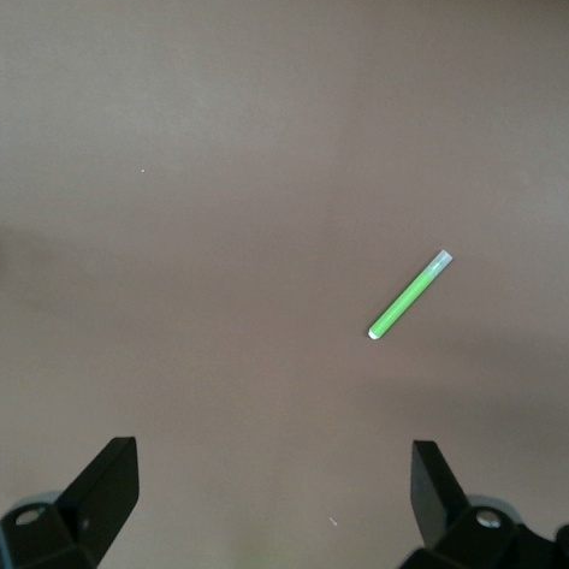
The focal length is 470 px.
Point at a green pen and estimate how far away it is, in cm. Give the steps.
Pixel: (419, 285)
Endpoints: (370, 337), (448, 254)
Size in the image = sqrt((448 - 370)^2 + (337 - 254)^2) = 114 px
True size: about 13.4 cm
Depth = focal length * true size / size in the image = 470 * 13.4 / 114 = 55.2 cm
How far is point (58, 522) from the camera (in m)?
0.108
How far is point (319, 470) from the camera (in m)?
0.605
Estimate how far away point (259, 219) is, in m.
0.552
